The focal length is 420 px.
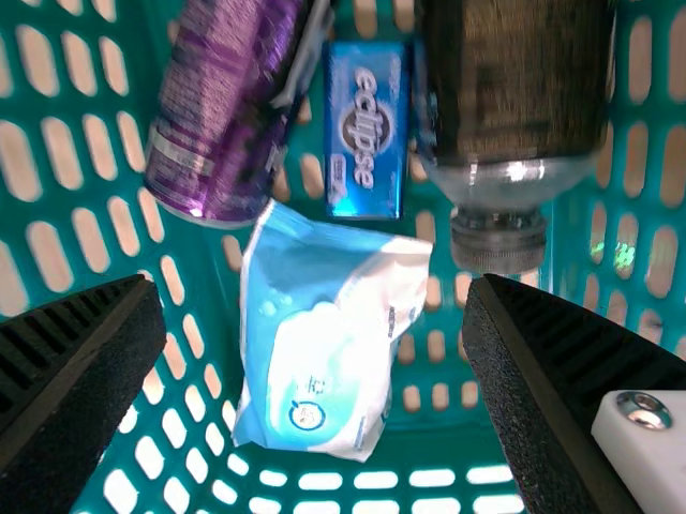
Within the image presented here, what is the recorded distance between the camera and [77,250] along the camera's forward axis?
0.16m

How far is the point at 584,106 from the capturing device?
0.451 feet

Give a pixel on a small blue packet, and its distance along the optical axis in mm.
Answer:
(367,129), 185 mm

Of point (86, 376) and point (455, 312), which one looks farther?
point (455, 312)

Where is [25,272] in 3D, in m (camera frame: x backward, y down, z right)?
(-0.138, 0.007, -0.106)

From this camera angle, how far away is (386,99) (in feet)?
0.59

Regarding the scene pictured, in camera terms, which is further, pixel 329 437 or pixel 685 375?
pixel 329 437

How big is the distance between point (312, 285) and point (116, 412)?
10.6 centimetres

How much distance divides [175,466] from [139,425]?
35 mm

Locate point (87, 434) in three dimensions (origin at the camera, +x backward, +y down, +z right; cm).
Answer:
(-8.1, 3.6, -5.0)

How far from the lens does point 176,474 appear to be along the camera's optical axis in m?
0.20

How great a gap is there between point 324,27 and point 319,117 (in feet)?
0.17

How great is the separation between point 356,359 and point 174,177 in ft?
0.37

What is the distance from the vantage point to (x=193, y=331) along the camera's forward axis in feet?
0.72

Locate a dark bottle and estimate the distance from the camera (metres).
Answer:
[500,238], 0.166 metres

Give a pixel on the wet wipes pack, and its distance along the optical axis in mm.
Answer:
[316, 368], 198 mm

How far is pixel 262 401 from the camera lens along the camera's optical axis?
8.25 inches

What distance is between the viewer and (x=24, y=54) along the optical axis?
14.1 centimetres

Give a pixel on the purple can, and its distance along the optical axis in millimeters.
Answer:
(225, 108), 156 millimeters

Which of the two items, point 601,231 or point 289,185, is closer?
point 601,231

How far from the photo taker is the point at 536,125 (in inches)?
5.43
